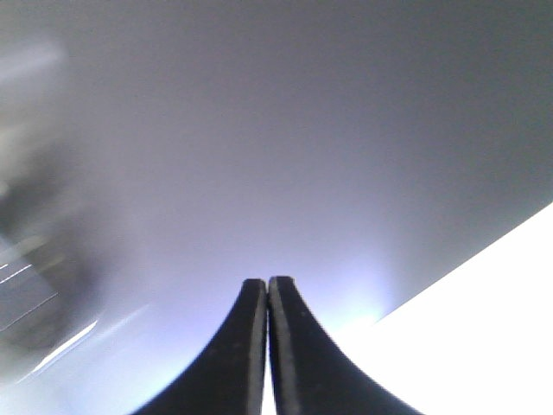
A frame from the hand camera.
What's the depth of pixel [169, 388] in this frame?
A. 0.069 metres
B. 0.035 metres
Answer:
A.
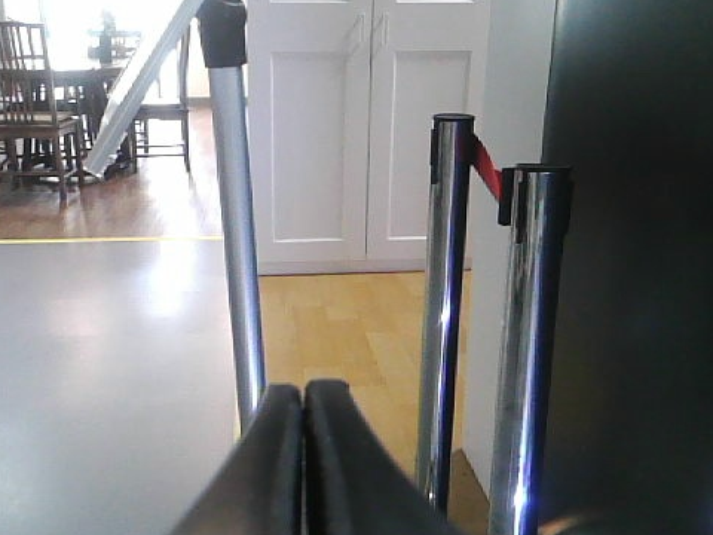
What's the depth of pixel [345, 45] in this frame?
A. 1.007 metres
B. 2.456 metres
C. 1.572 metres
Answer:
B.
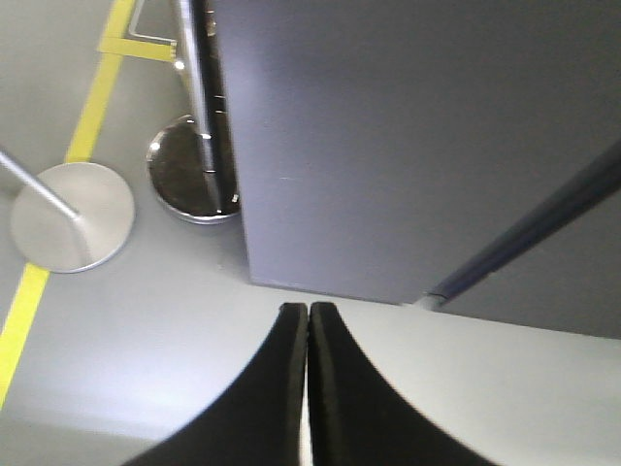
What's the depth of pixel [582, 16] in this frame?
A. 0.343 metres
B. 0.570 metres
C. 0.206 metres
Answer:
A.
